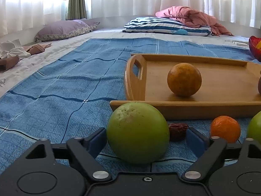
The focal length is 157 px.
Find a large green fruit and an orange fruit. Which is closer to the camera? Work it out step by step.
Large green fruit: at (138, 132), depth: about 12.3 cm
Orange fruit: at (184, 80), depth: about 21.8 cm
Compare the depths: 12.3 < 21.8
Closer: large green fruit
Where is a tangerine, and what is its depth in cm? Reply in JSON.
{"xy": [225, 128], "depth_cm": 14.7}
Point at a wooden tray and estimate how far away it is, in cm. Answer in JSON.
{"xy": [228, 76], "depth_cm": 33.3}
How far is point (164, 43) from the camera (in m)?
0.641
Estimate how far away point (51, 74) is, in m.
0.344
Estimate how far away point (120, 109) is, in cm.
13.8
